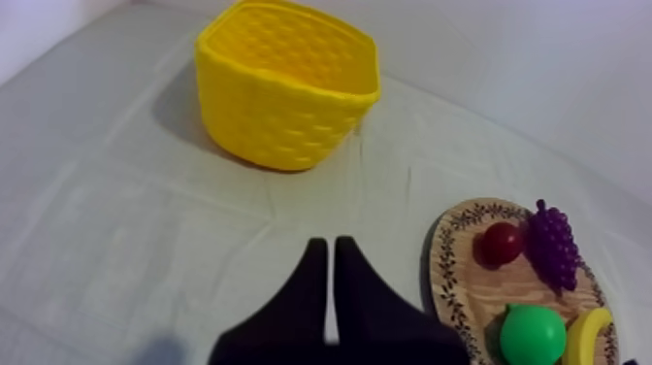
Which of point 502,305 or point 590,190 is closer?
point 502,305

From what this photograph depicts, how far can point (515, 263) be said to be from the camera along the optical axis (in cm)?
41.7

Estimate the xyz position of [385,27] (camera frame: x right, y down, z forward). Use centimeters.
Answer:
(10.5, -27.5, 60.9)

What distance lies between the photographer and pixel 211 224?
342 millimetres

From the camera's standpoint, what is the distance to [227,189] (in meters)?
0.377

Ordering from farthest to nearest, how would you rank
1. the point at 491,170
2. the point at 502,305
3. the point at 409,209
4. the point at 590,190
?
the point at 590,190, the point at 491,170, the point at 409,209, the point at 502,305

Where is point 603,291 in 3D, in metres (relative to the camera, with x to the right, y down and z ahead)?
(0.412, 0.158, 0.427)

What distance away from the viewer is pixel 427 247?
0.406 meters

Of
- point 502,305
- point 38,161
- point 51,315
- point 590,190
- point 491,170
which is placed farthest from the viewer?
point 590,190

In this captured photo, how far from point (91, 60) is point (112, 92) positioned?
99mm

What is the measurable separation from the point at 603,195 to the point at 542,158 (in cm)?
19.1

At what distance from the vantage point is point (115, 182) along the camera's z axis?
1.097ft

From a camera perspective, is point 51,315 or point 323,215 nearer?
point 51,315

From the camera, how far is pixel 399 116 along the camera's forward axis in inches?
23.11

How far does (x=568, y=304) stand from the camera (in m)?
0.388

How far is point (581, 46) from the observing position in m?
0.562

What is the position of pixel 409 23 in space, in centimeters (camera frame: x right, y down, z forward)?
(14.7, -28.0, 59.8)

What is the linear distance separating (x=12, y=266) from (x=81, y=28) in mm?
452

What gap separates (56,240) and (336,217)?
0.927 ft

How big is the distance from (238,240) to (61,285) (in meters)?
0.169

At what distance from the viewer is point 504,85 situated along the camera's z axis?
0.647 meters

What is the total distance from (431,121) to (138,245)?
0.492 m

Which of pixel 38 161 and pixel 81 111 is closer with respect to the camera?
pixel 38 161
